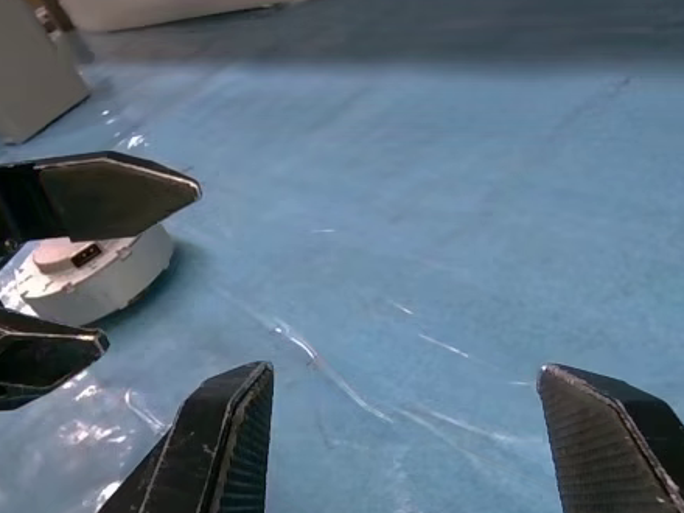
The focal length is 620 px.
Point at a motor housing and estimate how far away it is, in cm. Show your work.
Location: (101, 269)
Endpoints: (16, 289), (167, 268)
Span in pixels = sqrt((167 - 16)**2 + (289 - 268)**2) = 152 px
Actual span ~ 8.4 cm
Distance from the camera = focal length * actual span / span in pixels = 620 * 8.4 / 152 = 34.3 cm
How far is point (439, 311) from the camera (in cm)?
25.8
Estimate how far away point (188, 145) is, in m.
0.53
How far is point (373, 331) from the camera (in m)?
0.26
